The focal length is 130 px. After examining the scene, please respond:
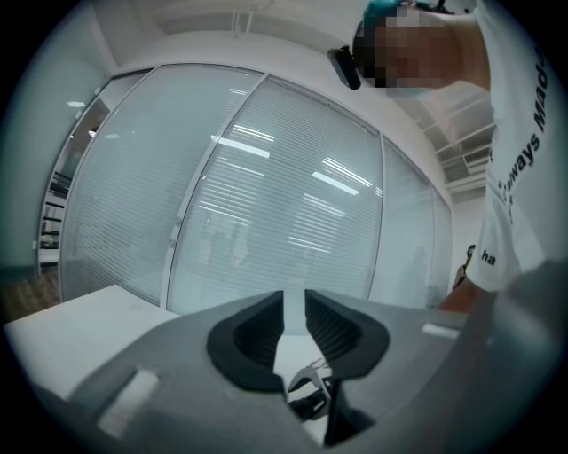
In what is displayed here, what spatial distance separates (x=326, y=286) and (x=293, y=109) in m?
1.156

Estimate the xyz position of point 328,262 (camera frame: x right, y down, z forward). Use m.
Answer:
(0.232, 0.195, 0.702)

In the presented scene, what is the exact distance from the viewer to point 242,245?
22.79 inches

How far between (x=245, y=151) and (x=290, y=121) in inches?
15.08

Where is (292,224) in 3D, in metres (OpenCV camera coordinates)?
(0.030, -0.008, 0.660)

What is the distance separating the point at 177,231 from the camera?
0.481 m

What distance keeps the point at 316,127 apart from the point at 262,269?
955 mm

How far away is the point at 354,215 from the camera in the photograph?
2.585 ft

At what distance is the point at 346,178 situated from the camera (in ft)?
2.633

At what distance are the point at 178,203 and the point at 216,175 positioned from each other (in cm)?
21.5

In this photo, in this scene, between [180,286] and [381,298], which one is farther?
[381,298]

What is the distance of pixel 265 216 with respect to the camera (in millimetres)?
625

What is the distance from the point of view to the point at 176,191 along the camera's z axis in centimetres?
49.9

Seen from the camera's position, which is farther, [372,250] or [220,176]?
[372,250]

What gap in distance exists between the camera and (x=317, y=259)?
0.682 meters

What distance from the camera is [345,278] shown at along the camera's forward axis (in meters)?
0.726

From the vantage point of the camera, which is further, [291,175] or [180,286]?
[291,175]

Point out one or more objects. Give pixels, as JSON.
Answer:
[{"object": "glass wall", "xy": [266, 196]}, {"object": "white sleeve", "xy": [509, 177]}]
